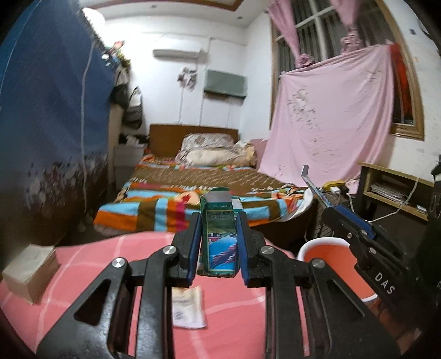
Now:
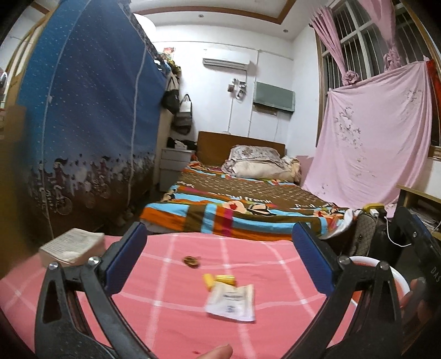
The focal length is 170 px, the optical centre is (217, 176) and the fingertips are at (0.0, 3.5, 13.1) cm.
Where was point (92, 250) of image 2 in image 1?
[44, 267]
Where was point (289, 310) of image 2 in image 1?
[246, 311]
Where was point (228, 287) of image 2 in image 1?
[175, 291]
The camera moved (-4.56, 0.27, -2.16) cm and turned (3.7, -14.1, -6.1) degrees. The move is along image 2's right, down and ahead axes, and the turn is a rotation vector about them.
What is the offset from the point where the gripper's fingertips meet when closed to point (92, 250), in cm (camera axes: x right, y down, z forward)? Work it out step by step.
Same point in image 1: (44, 267)
Lens distortion: too large to triangulate
Depth ≈ 21.6 cm
Right of the camera ≈ -22.1 cm
Down from the camera ≈ 13.2 cm
From the fingertips = (right, down, depth) − fingertips = (-22.1, 13.2, 21.6) − (0.0, 3.5, 13.1) = (-22.1, 9.7, 8.5) cm
Would closing now pinch that exact spot? no
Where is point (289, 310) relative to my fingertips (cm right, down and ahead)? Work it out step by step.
Same point in image 1: (246, 311)
Lens distortion: too large to triangulate
Depth ≈ 16.5 cm
Right of the camera ≈ 10.1 cm
Down from the camera ≈ 18.9 cm
From the fingertips = (right, down, depth) − fingertips = (10.1, 18.9, 16.5) − (0.0, 3.5, 13.1) = (10.1, 15.4, 3.4) cm
Would closing now pinch that exact spot? no
